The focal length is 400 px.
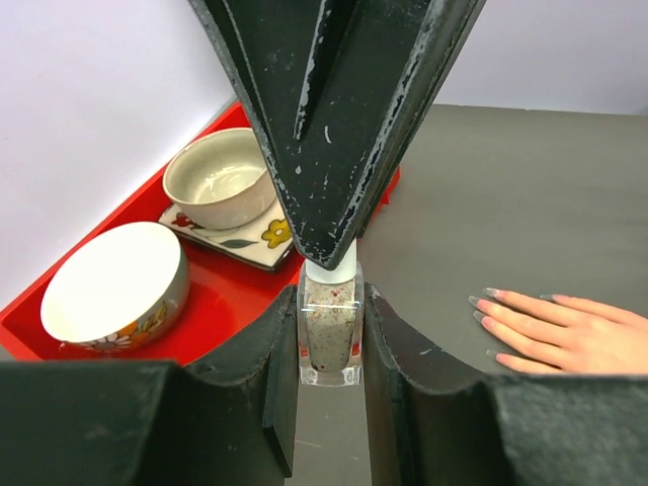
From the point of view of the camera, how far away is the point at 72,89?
21.71 inches

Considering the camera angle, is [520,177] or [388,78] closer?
[388,78]

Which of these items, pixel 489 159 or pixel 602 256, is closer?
pixel 602 256

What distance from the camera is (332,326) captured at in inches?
4.66

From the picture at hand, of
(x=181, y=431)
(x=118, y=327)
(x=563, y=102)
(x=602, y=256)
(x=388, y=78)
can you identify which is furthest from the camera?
(x=563, y=102)

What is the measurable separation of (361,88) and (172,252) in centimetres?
38.5

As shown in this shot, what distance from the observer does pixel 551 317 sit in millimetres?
347

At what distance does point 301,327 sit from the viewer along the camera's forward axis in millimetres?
119

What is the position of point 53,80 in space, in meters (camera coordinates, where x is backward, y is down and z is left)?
(-0.528, -0.220, 0.372)

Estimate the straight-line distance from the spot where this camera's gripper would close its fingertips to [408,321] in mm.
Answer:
269

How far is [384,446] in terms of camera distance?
0.076 meters

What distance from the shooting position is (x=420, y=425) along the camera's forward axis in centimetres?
5.0

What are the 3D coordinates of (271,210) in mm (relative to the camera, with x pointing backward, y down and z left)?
(-504, -43, 73)

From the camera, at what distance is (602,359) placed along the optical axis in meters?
0.305

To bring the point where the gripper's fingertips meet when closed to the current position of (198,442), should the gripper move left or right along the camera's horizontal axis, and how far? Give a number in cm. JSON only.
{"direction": "left", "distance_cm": 1.7}

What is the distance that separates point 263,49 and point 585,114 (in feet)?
1.945

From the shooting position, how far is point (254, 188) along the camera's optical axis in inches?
17.97

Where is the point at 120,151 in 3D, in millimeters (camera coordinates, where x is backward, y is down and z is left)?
(-634, -149, 336)

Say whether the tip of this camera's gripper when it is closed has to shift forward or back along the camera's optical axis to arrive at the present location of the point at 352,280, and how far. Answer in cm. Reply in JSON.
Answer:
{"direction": "back", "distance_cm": 2.7}

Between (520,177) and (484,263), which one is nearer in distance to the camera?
(484,263)

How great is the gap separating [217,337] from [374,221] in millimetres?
230

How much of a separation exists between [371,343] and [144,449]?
7.2 cm

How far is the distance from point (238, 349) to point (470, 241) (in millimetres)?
401

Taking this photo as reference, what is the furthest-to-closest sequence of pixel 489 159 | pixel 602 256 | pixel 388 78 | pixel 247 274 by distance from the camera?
1. pixel 489 159
2. pixel 247 274
3. pixel 602 256
4. pixel 388 78

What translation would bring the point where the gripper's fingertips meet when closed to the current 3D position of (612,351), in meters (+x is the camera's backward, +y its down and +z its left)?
(-0.156, 0.065, -0.220)

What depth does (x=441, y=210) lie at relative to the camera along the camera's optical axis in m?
0.484
